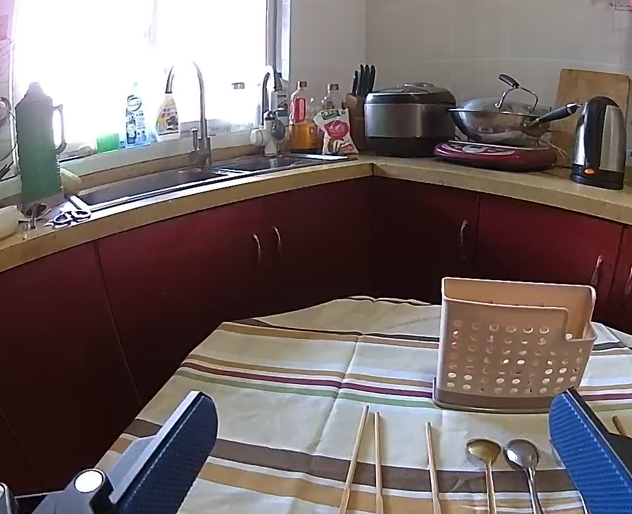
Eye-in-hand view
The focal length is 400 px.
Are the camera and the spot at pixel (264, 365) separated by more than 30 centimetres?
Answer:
Yes
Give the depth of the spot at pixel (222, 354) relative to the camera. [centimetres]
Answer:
58.4 centimetres
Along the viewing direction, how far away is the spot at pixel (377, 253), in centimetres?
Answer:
123.3 centimetres
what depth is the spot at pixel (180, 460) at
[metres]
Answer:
0.090 metres
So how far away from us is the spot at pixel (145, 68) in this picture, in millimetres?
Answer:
1272 millimetres
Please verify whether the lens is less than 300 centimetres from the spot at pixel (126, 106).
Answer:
Yes
